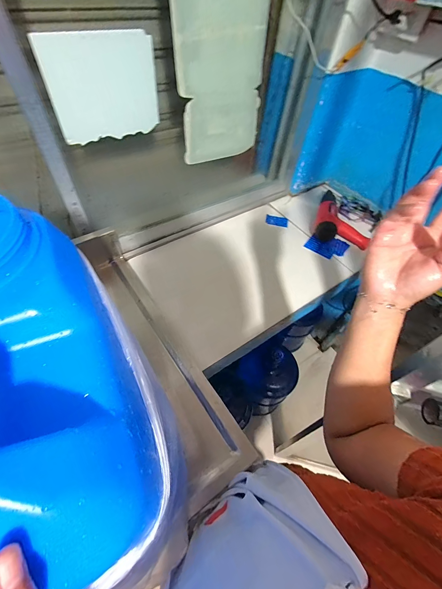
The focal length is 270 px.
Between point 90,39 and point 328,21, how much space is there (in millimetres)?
583

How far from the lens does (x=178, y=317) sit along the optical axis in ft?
2.481

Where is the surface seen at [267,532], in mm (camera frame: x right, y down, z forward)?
(45, 229, 257)

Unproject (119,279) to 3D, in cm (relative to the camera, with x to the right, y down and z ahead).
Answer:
(-27.0, -3.8, 71.9)

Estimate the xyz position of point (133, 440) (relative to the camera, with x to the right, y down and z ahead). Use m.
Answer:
(-0.069, 0.114, 0.210)

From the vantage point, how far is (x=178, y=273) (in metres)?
0.820

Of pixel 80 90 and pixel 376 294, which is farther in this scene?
pixel 80 90

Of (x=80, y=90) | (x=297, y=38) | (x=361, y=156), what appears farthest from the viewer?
(x=361, y=156)

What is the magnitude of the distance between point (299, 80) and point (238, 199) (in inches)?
15.13

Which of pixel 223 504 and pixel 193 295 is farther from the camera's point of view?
pixel 193 295

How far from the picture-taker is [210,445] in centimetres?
50.5

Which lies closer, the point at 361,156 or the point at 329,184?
the point at 361,156

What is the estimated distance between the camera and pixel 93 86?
0.512m

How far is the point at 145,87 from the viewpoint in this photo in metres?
0.550

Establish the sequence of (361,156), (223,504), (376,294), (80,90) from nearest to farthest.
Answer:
(376,294) → (223,504) → (80,90) → (361,156)

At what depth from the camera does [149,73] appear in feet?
1.760

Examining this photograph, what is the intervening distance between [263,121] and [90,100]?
0.701m

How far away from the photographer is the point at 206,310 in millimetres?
768

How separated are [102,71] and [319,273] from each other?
72.7 centimetres

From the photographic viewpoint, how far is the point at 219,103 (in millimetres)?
671

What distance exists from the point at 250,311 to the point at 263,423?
0.870m

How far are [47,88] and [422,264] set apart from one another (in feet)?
2.101

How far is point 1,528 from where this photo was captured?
5.06 inches
